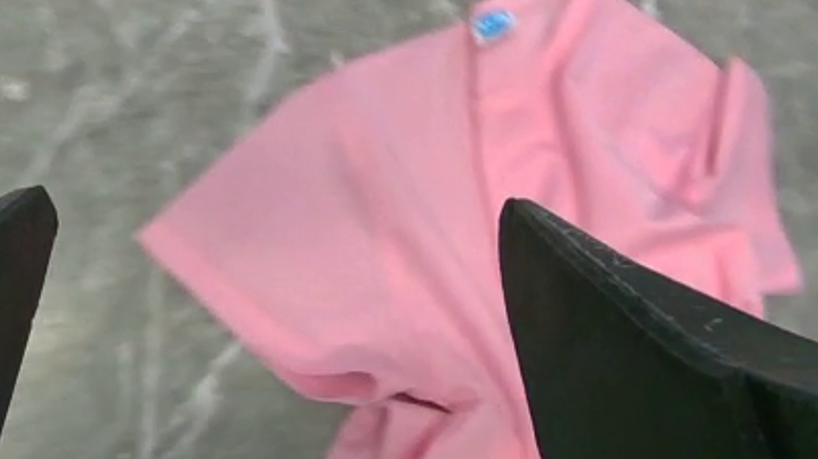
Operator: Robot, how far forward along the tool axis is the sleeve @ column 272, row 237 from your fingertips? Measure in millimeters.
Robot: 137 mm
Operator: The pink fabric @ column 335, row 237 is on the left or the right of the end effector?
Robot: right
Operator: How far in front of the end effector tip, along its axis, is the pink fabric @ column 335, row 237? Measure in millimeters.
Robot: 142 mm
